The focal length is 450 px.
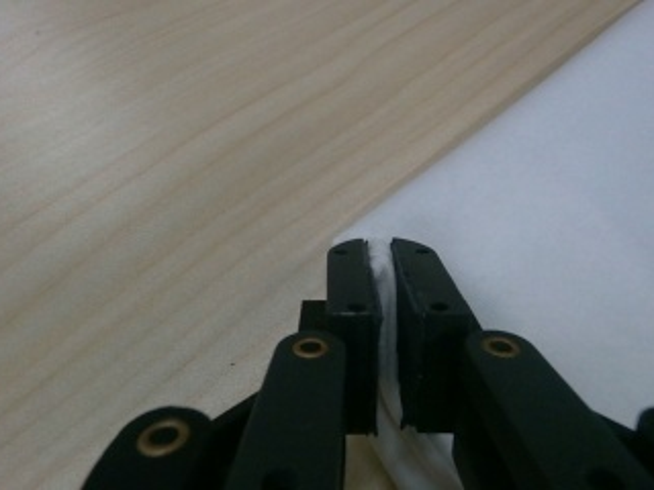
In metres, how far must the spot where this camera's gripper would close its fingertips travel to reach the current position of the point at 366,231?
0.016

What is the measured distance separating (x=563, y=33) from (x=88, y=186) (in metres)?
0.178

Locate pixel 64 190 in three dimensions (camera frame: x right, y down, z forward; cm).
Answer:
(-7.9, -1.6, 13.5)

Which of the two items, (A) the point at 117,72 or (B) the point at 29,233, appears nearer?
(B) the point at 29,233

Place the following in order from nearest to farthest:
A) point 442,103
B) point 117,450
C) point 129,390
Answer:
point 117,450, point 129,390, point 442,103

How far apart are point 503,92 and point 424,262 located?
0.092 metres

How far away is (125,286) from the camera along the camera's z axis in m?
0.120

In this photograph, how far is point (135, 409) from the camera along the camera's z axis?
0.343 feet

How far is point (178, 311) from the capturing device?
11.6 cm

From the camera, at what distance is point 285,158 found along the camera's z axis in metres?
0.139

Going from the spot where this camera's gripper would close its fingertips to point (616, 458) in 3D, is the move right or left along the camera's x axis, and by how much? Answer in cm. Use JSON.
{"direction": "right", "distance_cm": 1.9}

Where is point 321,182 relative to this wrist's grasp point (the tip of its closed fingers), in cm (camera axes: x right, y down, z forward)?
(-1.5, -2.6, 2.1)

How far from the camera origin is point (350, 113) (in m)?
0.148

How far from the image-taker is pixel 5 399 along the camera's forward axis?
0.349ft

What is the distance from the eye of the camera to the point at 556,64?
16.1cm

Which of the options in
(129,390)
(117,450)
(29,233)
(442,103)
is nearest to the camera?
(117,450)

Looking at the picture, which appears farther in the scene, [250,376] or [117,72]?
[117,72]

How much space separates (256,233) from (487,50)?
4.41 inches

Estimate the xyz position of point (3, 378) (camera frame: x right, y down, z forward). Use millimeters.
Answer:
(-78, 32, 109)

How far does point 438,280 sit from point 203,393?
0.205 ft

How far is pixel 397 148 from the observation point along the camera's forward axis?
13.9 centimetres

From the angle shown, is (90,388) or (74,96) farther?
(74,96)

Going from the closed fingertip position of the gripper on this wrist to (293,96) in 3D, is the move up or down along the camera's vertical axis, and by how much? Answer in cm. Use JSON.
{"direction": "up", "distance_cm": 5.8}

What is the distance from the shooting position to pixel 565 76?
15.7 cm

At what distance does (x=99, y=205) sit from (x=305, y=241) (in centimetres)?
6.2

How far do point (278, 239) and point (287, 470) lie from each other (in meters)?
0.081

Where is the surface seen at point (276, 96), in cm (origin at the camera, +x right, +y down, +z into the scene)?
(-1.7, -5.1, 15.2)
